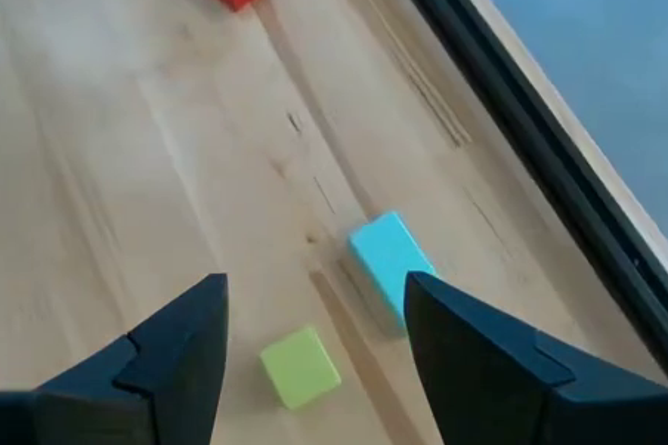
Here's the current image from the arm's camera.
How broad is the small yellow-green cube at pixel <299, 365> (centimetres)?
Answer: around 3.0 cm
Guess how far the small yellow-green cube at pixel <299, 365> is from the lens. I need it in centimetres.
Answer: around 22.9 cm
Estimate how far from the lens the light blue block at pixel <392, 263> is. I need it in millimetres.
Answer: around 257 mm
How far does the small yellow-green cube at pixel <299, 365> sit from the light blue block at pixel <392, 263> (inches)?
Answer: around 2.9 in
